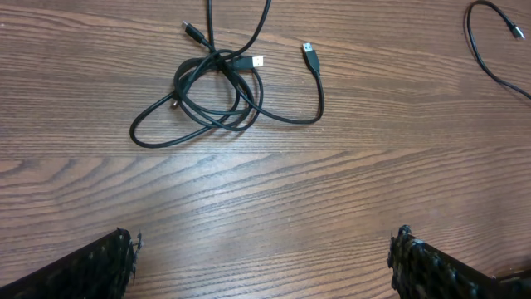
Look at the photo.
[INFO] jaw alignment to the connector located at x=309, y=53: right 0.059 meters and up 0.028 meters
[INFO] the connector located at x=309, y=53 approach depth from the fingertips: 0.320 meters
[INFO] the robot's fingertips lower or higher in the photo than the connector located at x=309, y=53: lower
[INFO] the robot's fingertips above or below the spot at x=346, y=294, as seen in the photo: above
